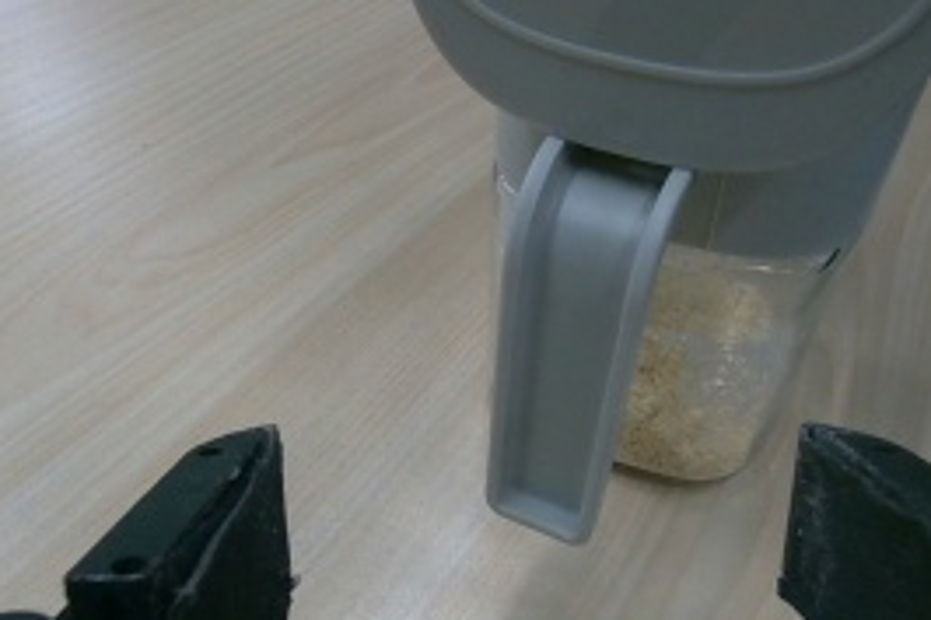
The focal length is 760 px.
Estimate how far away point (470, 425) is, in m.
0.197
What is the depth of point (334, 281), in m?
0.235
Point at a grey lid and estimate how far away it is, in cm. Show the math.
Position in the image: (705, 82)
Opposite edges: (470, 84), (922, 84)
Span in the image = 922 − 470 = 452 px
Real span ≈ 5.9 cm
Depth = focal length × real span ÷ span in the image = 760 × 5.9 ÷ 452 = 9.9 cm
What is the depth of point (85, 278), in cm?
23.6
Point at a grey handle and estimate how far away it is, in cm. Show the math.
Position in the image: (600, 201)
Opposite edges: (503, 322), (635, 358)
Span in the image = √((635 − 503)² + (358 − 322)²) = 137 px
Real span ≈ 2.1 cm
Depth = focal length × real span ÷ span in the image = 760 × 2.1 ÷ 137 = 11.6 cm
